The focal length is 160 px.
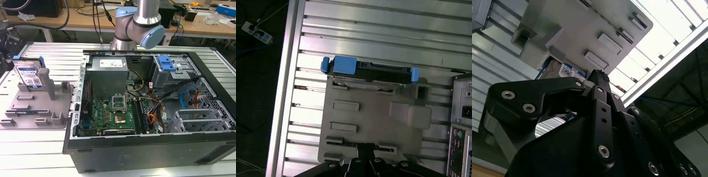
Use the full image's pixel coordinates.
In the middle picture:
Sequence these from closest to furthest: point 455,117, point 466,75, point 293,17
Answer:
point 466,75 < point 455,117 < point 293,17

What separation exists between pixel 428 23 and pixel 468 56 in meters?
0.12

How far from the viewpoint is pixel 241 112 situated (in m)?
1.17

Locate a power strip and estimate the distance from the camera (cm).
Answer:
[255, 31], 115.9 cm

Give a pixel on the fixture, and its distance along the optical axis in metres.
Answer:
(368, 120), 0.332 metres

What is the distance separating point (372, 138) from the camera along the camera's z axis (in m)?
0.33

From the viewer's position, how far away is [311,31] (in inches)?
13.83

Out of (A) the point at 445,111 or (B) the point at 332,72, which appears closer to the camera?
(B) the point at 332,72

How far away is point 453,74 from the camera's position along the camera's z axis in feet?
1.13

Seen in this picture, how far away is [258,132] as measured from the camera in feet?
3.85

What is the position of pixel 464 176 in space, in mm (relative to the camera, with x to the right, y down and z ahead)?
(204, 163, 283)

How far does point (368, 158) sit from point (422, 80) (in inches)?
10.44

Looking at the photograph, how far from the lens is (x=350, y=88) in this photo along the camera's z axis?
334 millimetres

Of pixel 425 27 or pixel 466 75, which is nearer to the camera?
pixel 466 75

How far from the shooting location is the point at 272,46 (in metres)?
1.19

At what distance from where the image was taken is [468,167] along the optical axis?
0.28 meters

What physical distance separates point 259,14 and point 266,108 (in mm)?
725

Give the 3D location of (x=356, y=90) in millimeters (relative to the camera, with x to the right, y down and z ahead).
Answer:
(6, 4, 334)

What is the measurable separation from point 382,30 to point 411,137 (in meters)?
0.24
